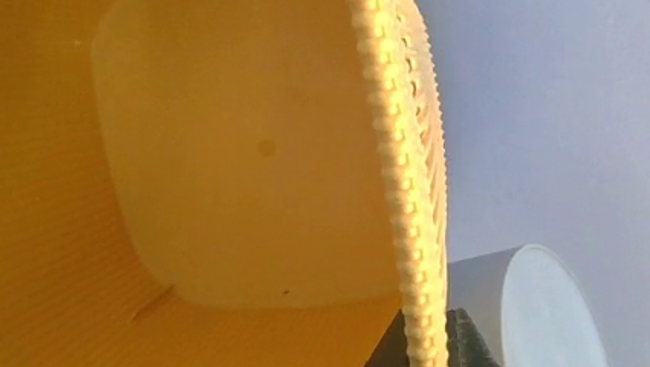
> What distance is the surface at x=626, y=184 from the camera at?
67.1 centimetres
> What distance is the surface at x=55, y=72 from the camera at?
24.8 centimetres
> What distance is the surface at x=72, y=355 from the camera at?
22.6 centimetres
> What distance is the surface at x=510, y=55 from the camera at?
75.8 centimetres
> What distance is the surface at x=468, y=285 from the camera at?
41.9 centimetres
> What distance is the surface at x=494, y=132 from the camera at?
76.9 centimetres
